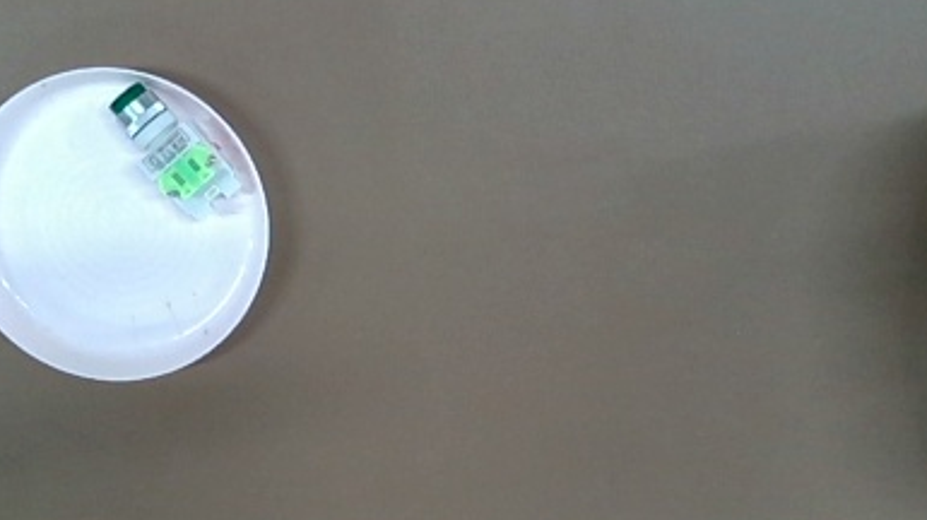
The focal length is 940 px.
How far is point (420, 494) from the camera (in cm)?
57.8
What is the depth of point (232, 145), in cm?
52.9
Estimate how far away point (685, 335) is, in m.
0.555
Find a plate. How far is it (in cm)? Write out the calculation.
Pixel: (97, 278)
Endpoints: (110, 68), (110, 379)
Apparent size = 379 - 68 = 311 px
Physical size ~ 18.4 cm
Depth = focal length * physical size / apparent size = 940 * 18.4 / 311 = 55.6 cm
